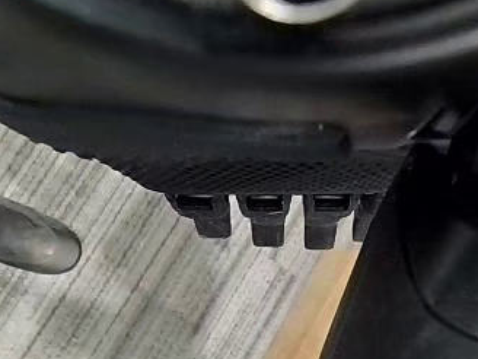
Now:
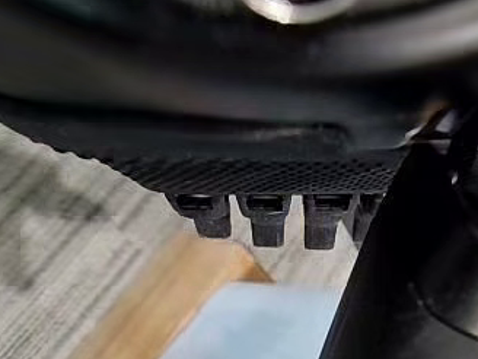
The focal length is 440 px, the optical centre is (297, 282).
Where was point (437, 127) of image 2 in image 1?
on the gripper
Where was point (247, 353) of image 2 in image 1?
out of view
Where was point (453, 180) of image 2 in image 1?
on the gripper
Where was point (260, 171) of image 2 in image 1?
on the gripper
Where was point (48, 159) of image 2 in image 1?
hidden
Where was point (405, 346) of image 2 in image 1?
on the gripper
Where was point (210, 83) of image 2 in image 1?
on the gripper
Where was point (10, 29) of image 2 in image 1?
on the gripper
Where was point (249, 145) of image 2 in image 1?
on the gripper
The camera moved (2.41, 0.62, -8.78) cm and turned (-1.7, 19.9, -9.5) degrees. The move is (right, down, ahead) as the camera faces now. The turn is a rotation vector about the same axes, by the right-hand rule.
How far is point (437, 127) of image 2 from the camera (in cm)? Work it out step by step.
Same point in image 1: it moves with the camera, so can't triangulate
Estimated depth ~ 5.8 cm
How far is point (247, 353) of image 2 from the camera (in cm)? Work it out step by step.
Same point in image 1: out of view, so can't triangulate
Estimated depth ~ 45.1 cm
